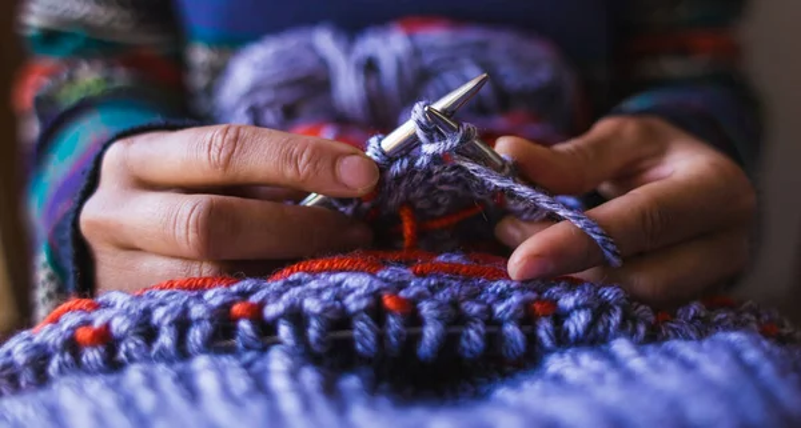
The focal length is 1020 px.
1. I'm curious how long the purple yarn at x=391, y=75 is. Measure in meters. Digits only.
0.150
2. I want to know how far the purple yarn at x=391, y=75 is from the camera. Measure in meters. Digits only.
0.429
